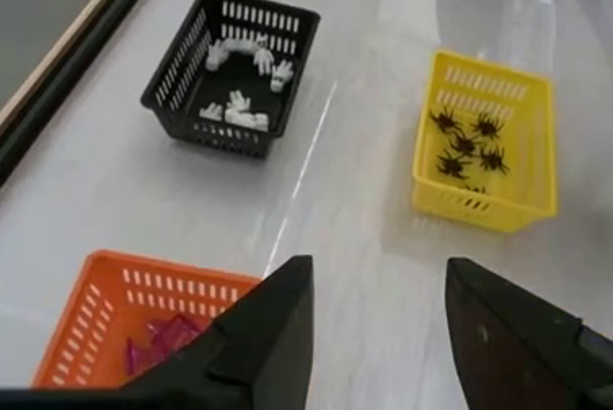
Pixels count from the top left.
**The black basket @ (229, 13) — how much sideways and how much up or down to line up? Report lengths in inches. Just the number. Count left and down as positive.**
(+4.4, -1.6)

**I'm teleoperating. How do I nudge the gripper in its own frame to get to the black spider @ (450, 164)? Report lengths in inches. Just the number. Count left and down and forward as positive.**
(-3.7, +3.4, +14.1)

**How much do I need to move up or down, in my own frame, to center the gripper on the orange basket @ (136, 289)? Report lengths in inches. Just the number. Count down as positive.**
+5.0

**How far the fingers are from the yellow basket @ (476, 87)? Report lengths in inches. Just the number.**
16.6

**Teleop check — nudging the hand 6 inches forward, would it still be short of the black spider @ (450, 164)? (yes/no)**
yes

